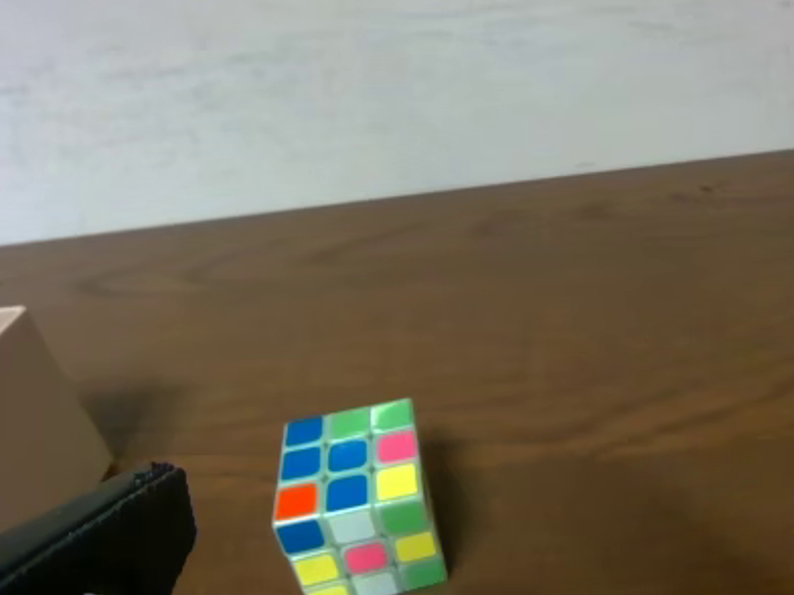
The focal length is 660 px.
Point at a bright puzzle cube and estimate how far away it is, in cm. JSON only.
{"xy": [351, 506], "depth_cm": 24.0}
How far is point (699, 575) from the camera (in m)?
0.26
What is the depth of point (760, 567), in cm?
26.0
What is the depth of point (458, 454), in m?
0.33
